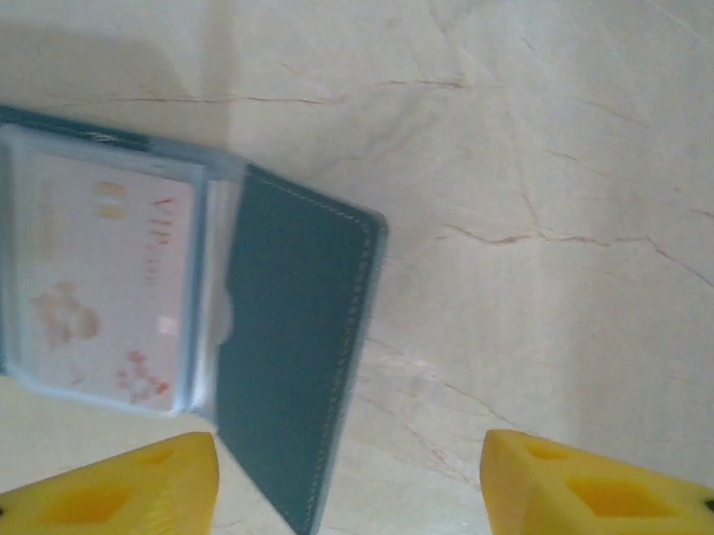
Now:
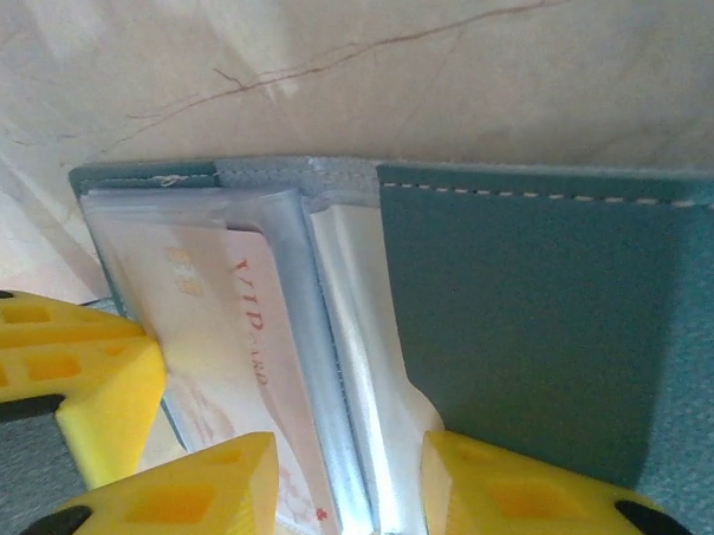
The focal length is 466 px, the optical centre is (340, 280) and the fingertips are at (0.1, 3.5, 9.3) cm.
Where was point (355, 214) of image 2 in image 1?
[230, 187]
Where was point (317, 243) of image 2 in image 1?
[208, 200]
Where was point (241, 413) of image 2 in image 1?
[115, 307]
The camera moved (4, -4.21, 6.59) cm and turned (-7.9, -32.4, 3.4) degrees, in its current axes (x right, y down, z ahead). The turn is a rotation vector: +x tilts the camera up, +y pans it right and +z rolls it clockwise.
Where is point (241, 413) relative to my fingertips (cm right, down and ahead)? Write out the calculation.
Match in image 1: (115, 307)
Lens distortion: small
Corrected for the turn = (115, 307) rotated by (7.9, 32.4, -3.4) degrees = (394, 246)
Shift in y = 246 − 413 = -167 px
Pixels from centre = 246 − 280 = -34 px
Depth = (focal length × move down − pixels from centre × move ahead) ÷ shift = (466 × (-4.21) − (-34) × 6.59) ÷ (-167) = (-1961.86 − (-224.06)) ÷ (-167) = -1737.8 ÷ (-167) = 10.4 cm
Right of the camera = (x − centre x) × depth ÷ focal length = (241 − 340) × 10.4 ÷ 466 = -2.2 cm
Down from the camera = (y − centre y) × depth ÷ focal length = (413 − 280) × 10.4 ÷ 466 = 3.0 cm
From the fingertips = (right, down, depth) − fingertips = (-2.2, 3.0, 10.4) − (0.1, 3.5, 9.3) = (-2.3, -0.5, 1.1) cm
Between the fingers? maybe
